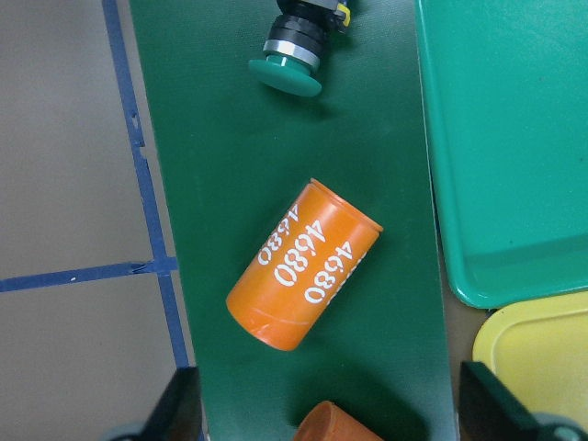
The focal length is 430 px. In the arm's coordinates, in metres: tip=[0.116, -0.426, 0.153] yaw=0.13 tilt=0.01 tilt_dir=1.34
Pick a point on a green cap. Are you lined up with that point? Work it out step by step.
Green cap: pixel (280, 73)
Spot straight below the gripper: (318, 322)
Offset right in the image ≈ -0.016 m
Offset up in the image ≈ 0.124 m
Image right, in the arm's axes = (cos(yaw), sin(yaw)) = (cos(0.13), sin(0.13)) = (0.992, 0.130)
Image up, in the arm's axes = (-sin(yaw), cos(yaw)) = (-0.130, 0.992)
Move = offset right × image right + offset up × image up = -0.016 × (0.992, 0.130) + 0.124 × (-0.130, 0.992) = (-0.032, 0.121) m
Target = tip + move = (0.116, -0.426) + (-0.032, 0.121) = (0.084, -0.305) m
Distance to move = √((-0.032)² + 0.121²) = 0.125 m
Lined up (within 0.02 m)? 0.125 ≥ 0.02, so no
